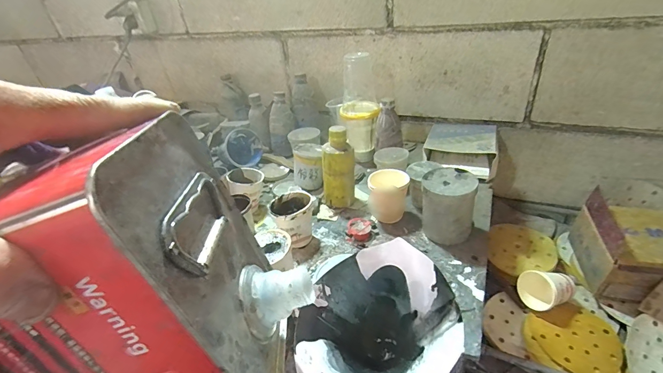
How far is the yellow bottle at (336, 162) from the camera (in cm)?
65.2
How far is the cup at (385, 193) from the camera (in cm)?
62.4
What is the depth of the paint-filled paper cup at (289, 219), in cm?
60.9
